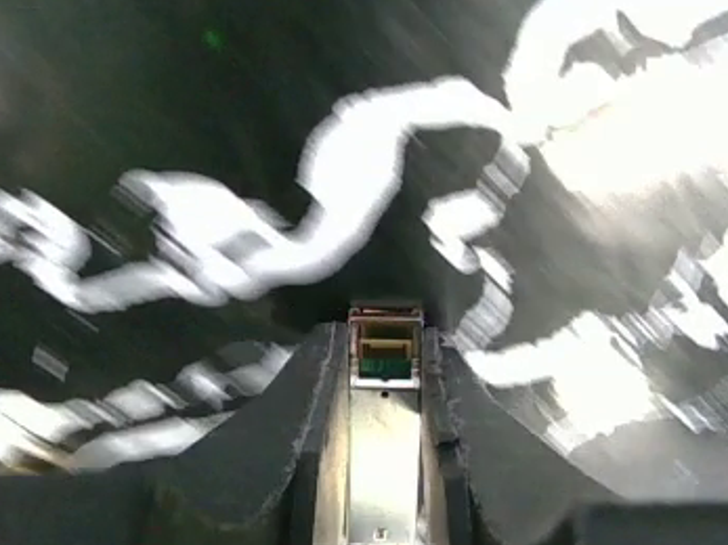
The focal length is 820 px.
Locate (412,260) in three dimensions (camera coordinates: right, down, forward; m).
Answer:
(0.009, -0.002, 0.144)

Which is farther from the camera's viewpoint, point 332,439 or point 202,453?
point 332,439

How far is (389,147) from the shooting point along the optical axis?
0.442 ft

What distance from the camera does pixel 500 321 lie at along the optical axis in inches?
5.87

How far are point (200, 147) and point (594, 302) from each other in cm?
7.5

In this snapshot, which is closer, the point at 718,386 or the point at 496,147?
the point at 496,147

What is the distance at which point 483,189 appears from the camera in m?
0.138

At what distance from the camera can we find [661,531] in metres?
0.035

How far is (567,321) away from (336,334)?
4.3 centimetres

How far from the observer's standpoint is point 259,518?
2.56 inches

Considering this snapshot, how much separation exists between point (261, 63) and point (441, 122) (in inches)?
1.19

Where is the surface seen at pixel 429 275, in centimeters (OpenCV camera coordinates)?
(1.2, 0.0, 14.5)

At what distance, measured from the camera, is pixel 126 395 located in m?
0.159

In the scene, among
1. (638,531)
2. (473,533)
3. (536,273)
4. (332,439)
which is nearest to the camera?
(638,531)

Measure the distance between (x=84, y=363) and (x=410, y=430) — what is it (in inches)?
2.46

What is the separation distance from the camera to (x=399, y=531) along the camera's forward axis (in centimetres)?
16.9

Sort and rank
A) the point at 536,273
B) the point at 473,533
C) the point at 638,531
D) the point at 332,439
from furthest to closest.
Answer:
the point at 536,273 → the point at 332,439 → the point at 473,533 → the point at 638,531

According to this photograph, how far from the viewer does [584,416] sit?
15.8 cm

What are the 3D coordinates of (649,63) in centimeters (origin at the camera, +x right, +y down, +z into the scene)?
(4.5, -3.3, 12.7)

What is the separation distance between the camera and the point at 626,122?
0.132 metres

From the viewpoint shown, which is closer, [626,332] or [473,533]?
[473,533]

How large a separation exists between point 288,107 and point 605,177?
0.054 m
